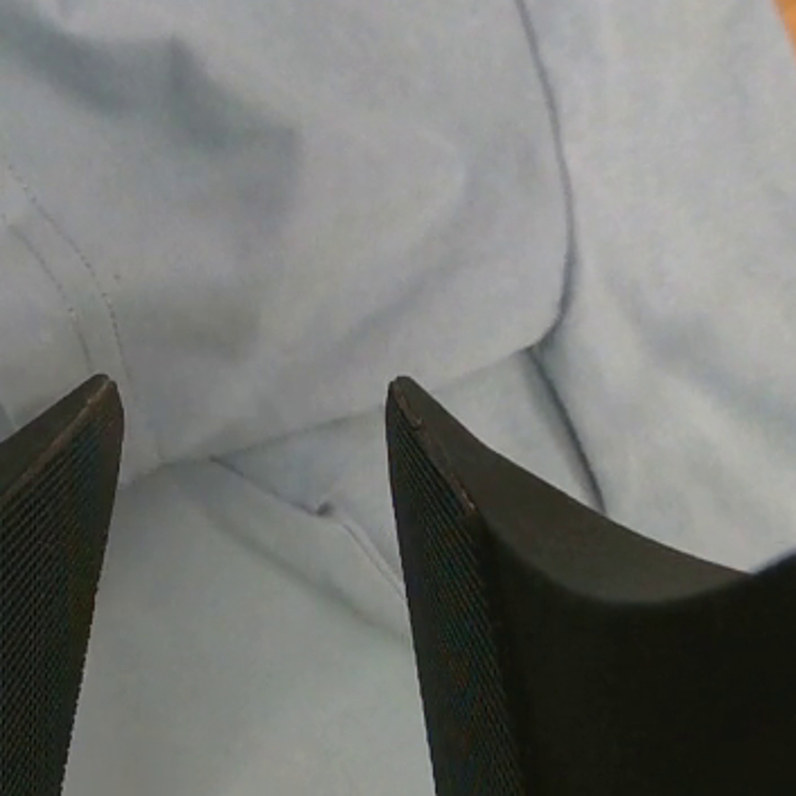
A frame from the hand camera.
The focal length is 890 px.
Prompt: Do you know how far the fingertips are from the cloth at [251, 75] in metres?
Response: about 0.087 m

